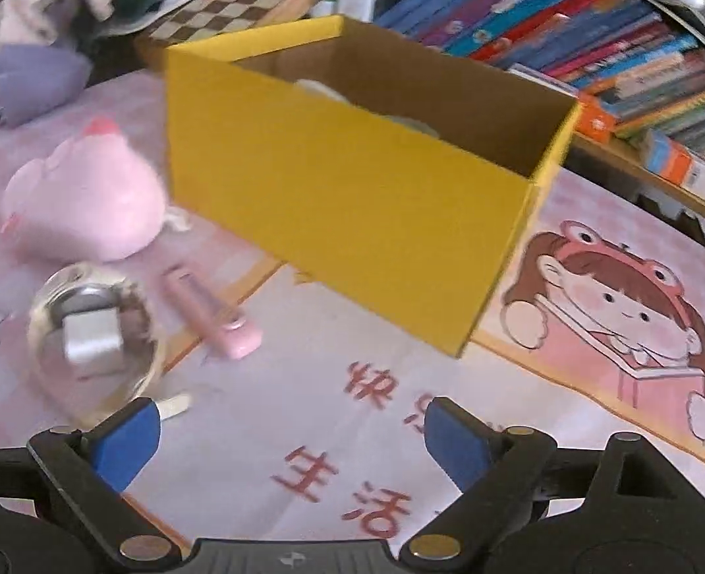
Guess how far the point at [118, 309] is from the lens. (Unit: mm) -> 229
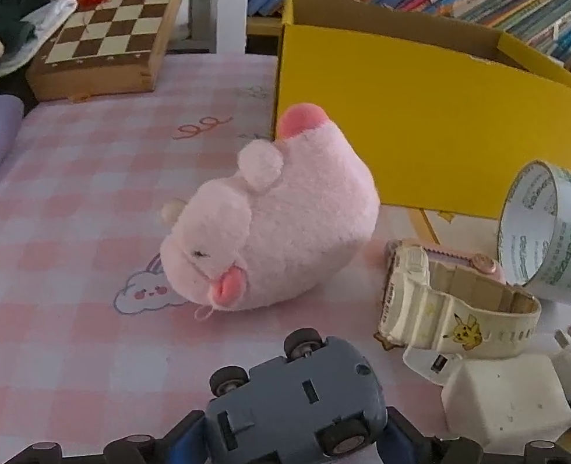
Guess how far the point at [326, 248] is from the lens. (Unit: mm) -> 191
